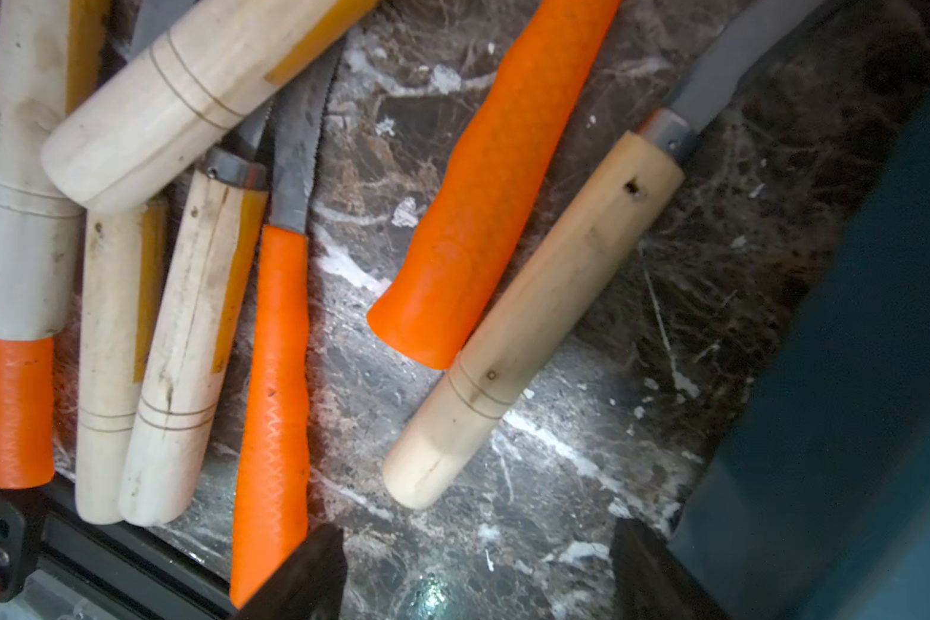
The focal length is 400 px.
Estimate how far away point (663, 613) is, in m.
0.07
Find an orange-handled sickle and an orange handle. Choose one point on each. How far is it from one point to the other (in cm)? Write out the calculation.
Orange-handled sickle: pixel (427, 312), depth ≈ 12.2 cm
Orange handle: pixel (276, 452), depth ≈ 14.9 cm
Gap across the image ≈ 7.7 cm
Depth gap = 14.9 - 12.2 = 2.7 cm
Distance = √(gap across the image² + depth gap²) = √(7.7² + 2.7²) = 8.2 cm
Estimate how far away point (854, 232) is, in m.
0.11
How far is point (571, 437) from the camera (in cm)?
14.6
